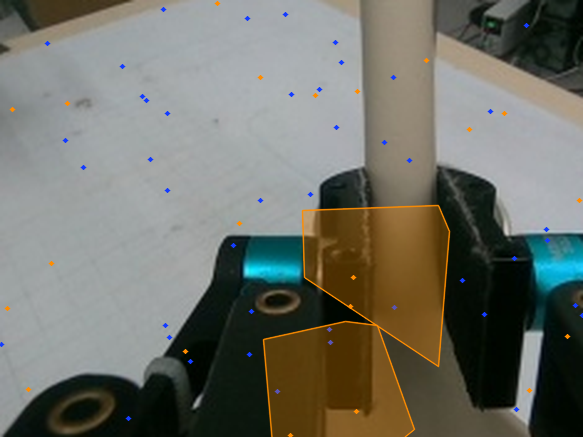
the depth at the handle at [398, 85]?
I'd say 102 millimetres.

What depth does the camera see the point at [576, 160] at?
Roughly 426 millimetres from the viewpoint.

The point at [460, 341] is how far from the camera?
Looks like 87 millimetres.

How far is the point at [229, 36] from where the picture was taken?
The depth is 666 millimetres.

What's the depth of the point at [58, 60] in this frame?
667 millimetres, roughly.

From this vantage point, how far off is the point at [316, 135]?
The depth is 495 millimetres.

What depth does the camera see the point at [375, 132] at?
Depth: 106 millimetres.

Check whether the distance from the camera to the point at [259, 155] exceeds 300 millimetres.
yes

